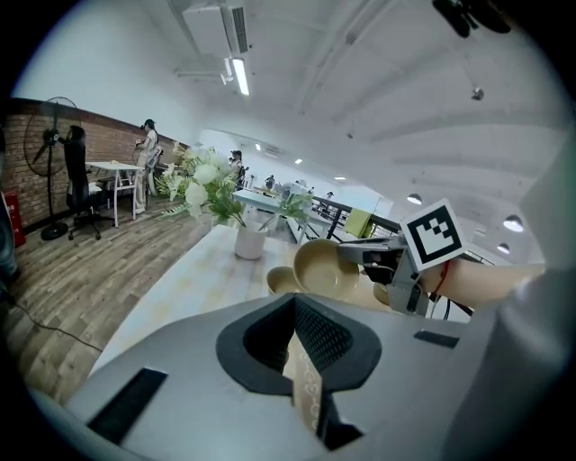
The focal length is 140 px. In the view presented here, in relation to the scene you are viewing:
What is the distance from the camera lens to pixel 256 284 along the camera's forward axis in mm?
289

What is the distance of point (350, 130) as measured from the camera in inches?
129.22

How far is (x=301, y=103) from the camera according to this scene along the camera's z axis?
279.6cm

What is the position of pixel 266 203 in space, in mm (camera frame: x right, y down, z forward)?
(-258, -282, 1449)

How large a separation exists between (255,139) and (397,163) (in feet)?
15.328

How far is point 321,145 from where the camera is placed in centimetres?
360.8

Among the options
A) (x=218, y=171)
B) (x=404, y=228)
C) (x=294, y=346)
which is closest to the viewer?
(x=404, y=228)

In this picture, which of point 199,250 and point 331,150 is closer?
point 199,250

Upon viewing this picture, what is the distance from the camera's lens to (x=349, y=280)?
8.76 inches

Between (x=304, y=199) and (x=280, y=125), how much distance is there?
4.069m

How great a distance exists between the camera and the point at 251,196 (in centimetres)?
153.5

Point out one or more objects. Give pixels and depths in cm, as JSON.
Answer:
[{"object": "held bowl", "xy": [327, 268], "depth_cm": 24.6}]

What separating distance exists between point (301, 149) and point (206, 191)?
4168 mm

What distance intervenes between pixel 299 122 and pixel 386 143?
8.685 ft

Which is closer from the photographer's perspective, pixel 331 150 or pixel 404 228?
pixel 404 228

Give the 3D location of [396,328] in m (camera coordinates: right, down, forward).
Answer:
(0.053, 0.050, 0.049)

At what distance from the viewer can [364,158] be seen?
3.706 metres

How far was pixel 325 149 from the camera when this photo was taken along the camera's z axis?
365.7cm
